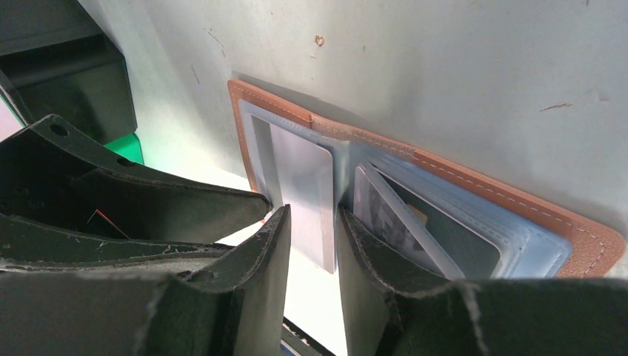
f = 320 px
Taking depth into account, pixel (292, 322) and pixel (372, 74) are 27 cm apart.
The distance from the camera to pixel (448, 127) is 10 cm.
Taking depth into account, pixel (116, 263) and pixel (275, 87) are 10 cm apart.
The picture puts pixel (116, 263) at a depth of 12 cm.
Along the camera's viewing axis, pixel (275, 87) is 14 cm out.
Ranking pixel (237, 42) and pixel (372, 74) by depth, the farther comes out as pixel (237, 42).
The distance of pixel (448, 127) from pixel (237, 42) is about 10 cm.
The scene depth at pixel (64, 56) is 23 cm.
